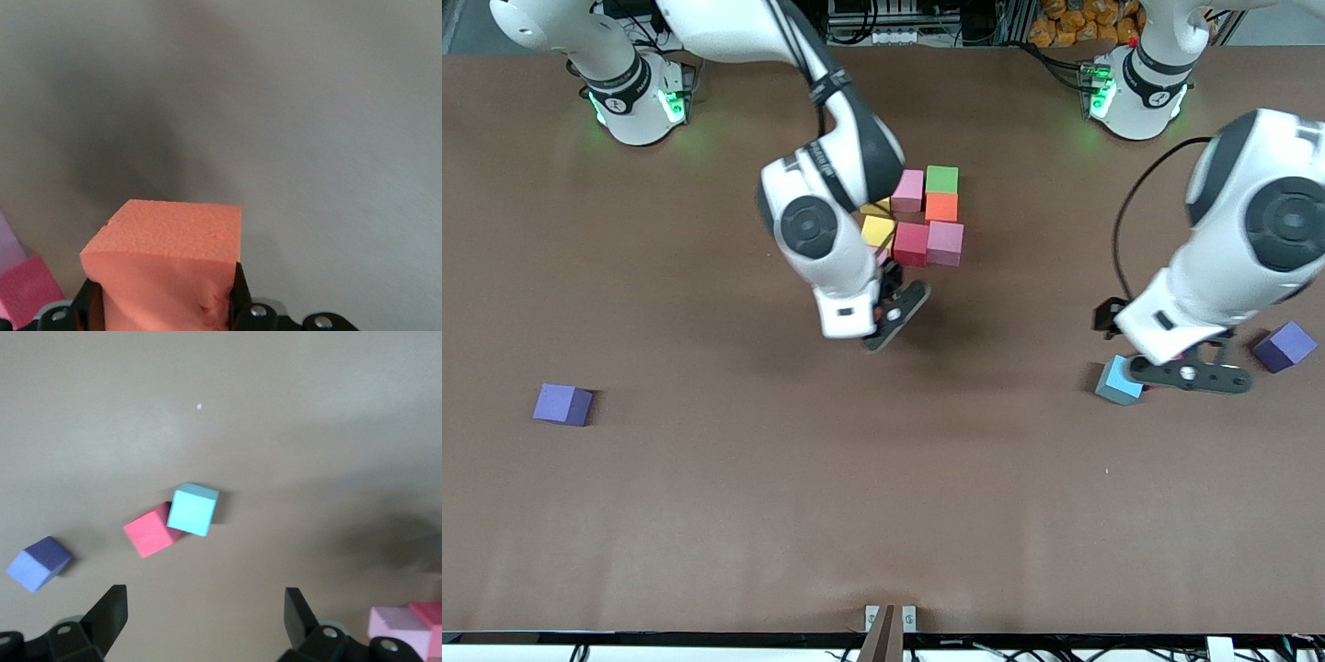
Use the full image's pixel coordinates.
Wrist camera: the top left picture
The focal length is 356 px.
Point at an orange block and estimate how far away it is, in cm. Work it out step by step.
Pixel: (167, 244)
Opposite edges: (101, 284), (233, 284)
Apparent size = 233 − 101 = 132 px
Actual size ≈ 5.1 cm
Distance = focal length × actual size / apparent size = 356 × 5.1 / 132 = 13.8 cm
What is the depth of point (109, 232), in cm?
14.3
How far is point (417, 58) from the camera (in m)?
0.243
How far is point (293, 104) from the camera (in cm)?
26.1
